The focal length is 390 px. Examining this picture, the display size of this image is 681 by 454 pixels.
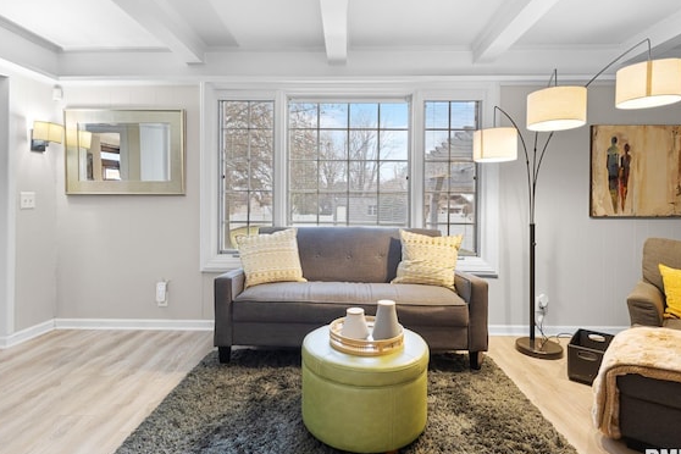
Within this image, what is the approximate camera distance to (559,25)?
2.87 m

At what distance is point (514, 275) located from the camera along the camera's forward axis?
3.40 metres

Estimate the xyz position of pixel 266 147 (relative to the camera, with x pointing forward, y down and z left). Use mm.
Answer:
(3465, -728, 672)

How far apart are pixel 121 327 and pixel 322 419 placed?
2512 mm

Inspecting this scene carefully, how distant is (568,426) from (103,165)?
3849 millimetres

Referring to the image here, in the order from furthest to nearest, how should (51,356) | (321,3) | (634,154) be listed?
(634,154) > (51,356) > (321,3)

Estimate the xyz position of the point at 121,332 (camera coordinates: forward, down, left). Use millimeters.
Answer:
(3310, 905, 1885)

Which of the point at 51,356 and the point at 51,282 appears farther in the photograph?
the point at 51,282

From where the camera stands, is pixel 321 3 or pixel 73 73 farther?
pixel 73 73

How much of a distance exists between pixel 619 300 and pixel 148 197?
4197 millimetres

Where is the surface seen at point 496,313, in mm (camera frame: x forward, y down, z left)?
(3413, 748, -1358)

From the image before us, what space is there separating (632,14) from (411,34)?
5.00 feet

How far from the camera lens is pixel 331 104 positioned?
11.5ft

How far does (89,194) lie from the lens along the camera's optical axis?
11.0ft

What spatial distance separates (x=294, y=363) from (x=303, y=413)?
0.84 meters

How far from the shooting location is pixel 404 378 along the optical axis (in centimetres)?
167

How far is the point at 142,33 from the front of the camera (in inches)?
117

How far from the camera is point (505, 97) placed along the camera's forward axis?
10.9 feet

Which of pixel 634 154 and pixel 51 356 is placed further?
pixel 634 154

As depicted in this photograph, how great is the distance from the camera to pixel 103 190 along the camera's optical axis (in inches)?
132

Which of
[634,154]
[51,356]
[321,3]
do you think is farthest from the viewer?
[634,154]

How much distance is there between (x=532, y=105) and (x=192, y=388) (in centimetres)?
264

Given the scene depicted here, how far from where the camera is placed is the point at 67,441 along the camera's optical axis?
1798mm
